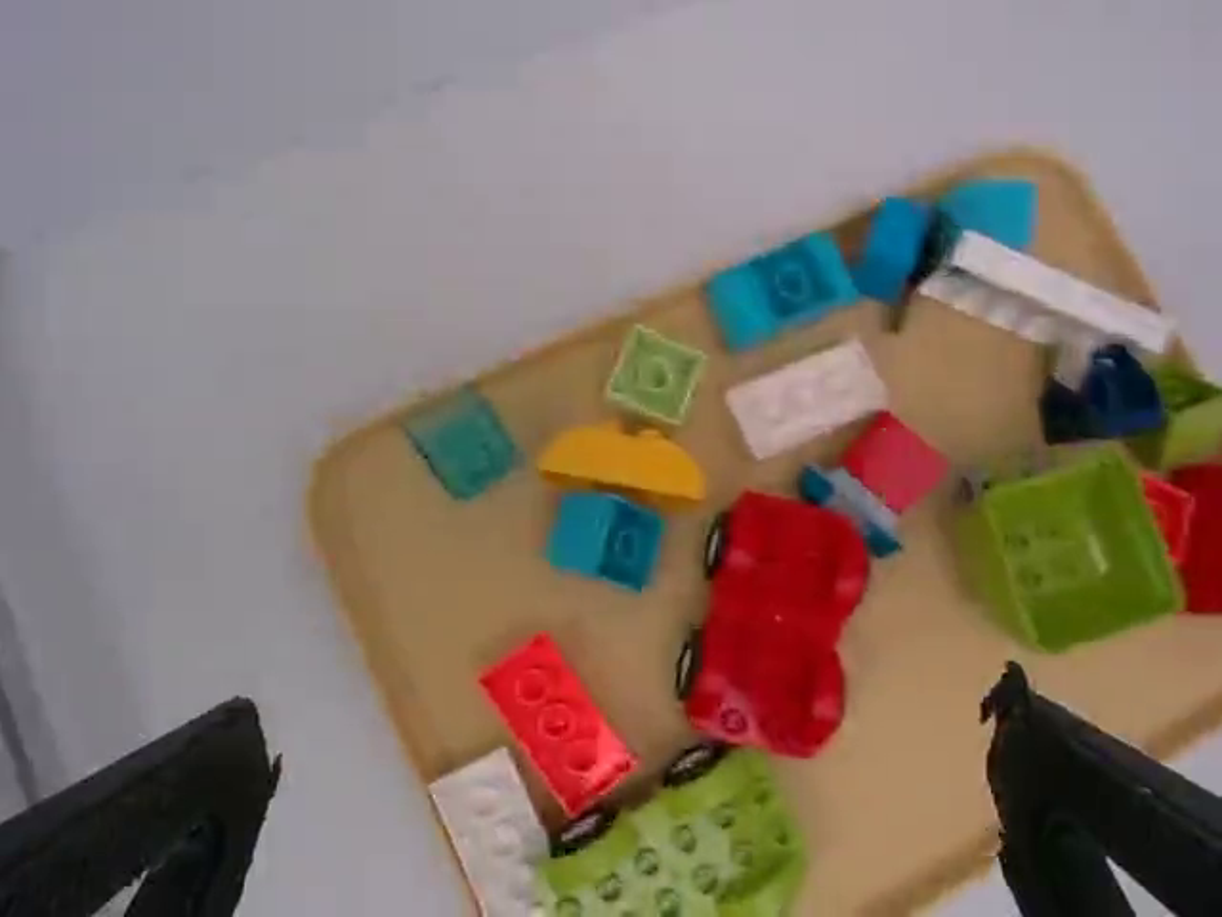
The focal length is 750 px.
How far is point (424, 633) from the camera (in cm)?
30.0
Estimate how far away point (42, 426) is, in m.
0.305
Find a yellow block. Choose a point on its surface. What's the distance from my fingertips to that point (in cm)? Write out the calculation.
Where the fingertips would meet: at (631, 736), depth ≈ 9.5 cm
Yellow block: at (623, 467), depth ≈ 28.6 cm
Forward = object depth - fingertip depth = 28.6 - 9.5 = 19.1 cm
Right of the fingertips ≈ -0.2 cm
Down from the fingertips ≈ -3.4 cm
Distance = √(forward² + right² + down²) = √(19.1² + (-0.2)² + (-3.4)²) = 19.4 cm
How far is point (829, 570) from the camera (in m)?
0.289
